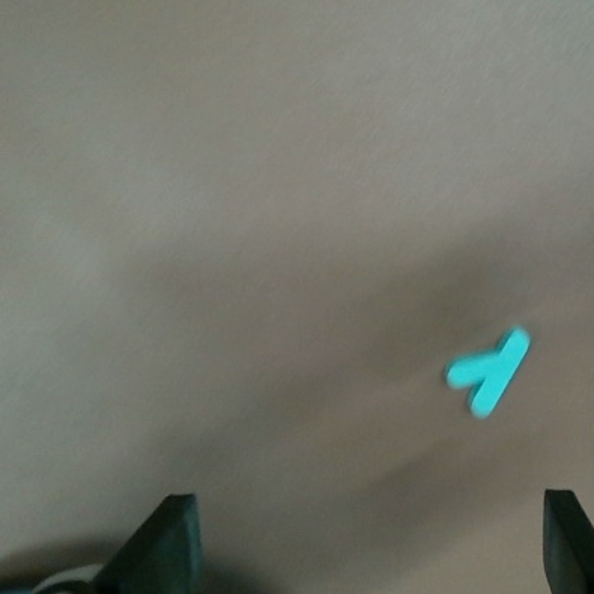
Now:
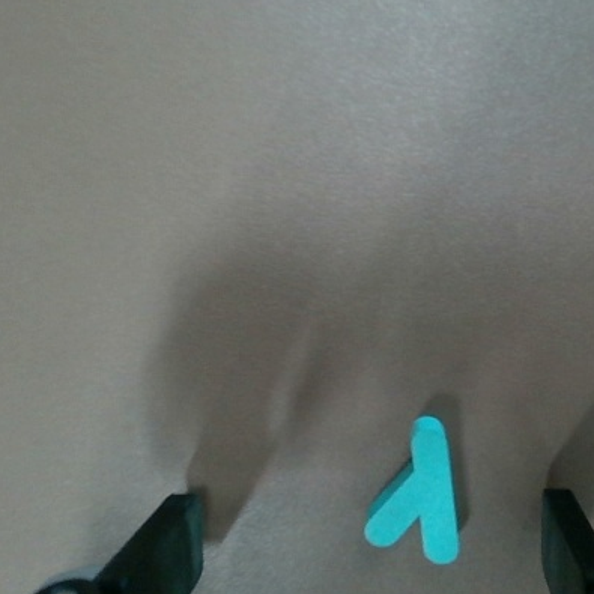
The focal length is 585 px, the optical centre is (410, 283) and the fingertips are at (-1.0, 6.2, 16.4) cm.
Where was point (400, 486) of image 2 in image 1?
[483, 358]
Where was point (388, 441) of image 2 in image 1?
[485, 333]
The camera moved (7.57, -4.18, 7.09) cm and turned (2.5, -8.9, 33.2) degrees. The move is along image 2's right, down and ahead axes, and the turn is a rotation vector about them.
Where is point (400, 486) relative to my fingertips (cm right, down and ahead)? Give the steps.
In image 1: (483, 358)
Lens distortion: small
Without the rotation = (483, 358) rotated by (-2.5, 8.9, -33.2) degrees = (612, 305)
Shift in x = 612 - 400 = 212 px
Pixels from centre = 612 - 410 = 202 px
Depth = (focal length * move right - pixels from centre * move ahead) / shift = (585 * 7.57 - 202 * 7.09) / 212 = (4428.45 - 1432.18) / 212 = 2996.27 / 212 = 14.1 cm
Right of the camera = (x - centre x) * depth / focal length = (400 - 410) * 14.1 / 585 = -0.2 cm
Down from the camera = (y - centre y) * depth / focal length = (486 - 283) * 14.1 / 585 = 4.9 cm
Offset = (right, down, depth) - fingertips = (-0.2, 4.9, 14.1) - (-1.0, 6.2, 16.4) = (0.8, -1.3, -2.3) cm
Would the fingertips close on that exact spot? maybe
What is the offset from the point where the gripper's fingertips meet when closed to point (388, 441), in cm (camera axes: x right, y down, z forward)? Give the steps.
In image 1: (485, 333)
Lens distortion: small
Without the rotation = (485, 333) rotated by (-2.5, 8.9, -33.2) degrees = (599, 282)
Shift in x = 599 - 388 = 211 px
Pixels from centre = 599 - 410 = 189 px
Depth = (focal length * move right - pixels from centre * move ahead) / shift = (585 * 7.57 - 189 * 7.09) / 211 = (4428.45 - 1340.01) / 211 = 3088.44 / 211 = 14.6 cm
Right of the camera = (x - centre x) * depth / focal length = (388 - 410) * 14.6 / 585 = -0.5 cm
Down from the camera = (y - centre y) * depth / focal length = (441 - 283) * 14.6 / 585 = 3.9 cm
Offset = (right, down, depth) - fingertips = (-0.5, 3.9, 14.6) - (-1.0, 6.2, 16.4) = (0.5, -2.3, -1.8) cm
Would the fingertips close on that exact spot? no
